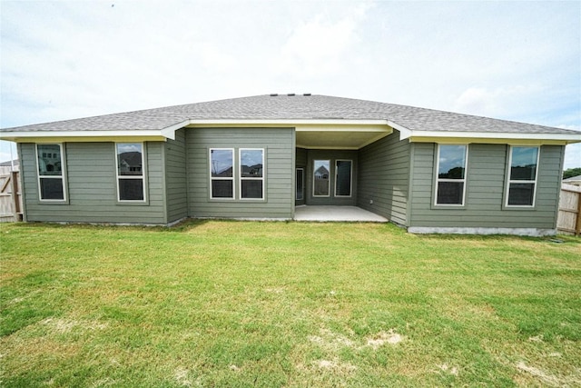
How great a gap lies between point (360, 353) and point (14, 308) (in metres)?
3.75

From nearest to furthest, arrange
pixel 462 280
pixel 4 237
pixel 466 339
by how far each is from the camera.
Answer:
pixel 466 339, pixel 462 280, pixel 4 237

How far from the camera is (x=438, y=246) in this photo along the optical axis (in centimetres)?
512

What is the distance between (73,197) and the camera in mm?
6707

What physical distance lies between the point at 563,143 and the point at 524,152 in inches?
38.4

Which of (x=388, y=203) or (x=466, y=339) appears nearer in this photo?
(x=466, y=339)

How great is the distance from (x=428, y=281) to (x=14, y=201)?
1146 centimetres

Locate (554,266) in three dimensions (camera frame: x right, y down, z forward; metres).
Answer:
(4.81, 1.32, 4.14)

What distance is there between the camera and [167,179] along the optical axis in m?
6.52

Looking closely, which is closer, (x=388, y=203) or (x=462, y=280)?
(x=462, y=280)

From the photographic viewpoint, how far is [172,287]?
308cm

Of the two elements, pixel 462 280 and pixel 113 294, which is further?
pixel 462 280

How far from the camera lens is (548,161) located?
6320 millimetres

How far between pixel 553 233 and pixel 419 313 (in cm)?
721

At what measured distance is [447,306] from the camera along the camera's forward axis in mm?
2738

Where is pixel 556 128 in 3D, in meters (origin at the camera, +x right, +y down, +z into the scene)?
(7.47, -1.83, 6.36)

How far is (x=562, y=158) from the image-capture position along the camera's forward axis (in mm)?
6316

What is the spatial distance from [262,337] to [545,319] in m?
3.11

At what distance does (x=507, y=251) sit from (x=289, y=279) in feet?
16.4

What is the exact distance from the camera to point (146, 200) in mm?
6516

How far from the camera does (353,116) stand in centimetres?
718

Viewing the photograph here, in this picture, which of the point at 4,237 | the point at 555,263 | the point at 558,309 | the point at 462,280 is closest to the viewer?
the point at 558,309

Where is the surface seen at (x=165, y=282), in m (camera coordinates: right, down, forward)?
(-1.78, 1.25, 3.23)
